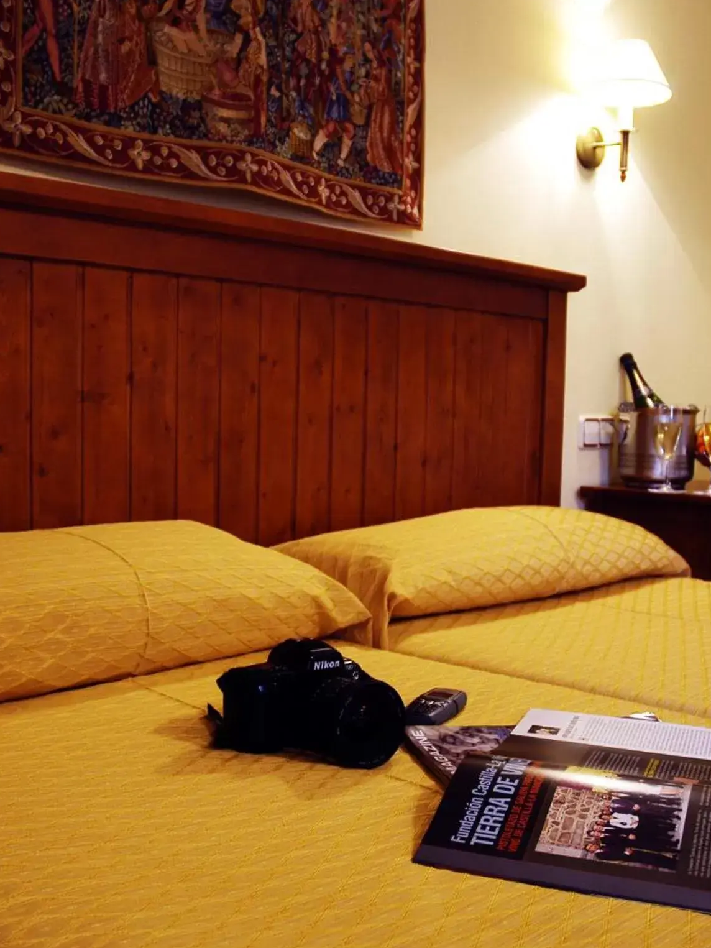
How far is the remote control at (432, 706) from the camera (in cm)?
115.1
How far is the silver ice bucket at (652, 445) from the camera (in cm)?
275.8
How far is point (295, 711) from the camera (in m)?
1.055
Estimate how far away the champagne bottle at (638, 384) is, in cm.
290.8
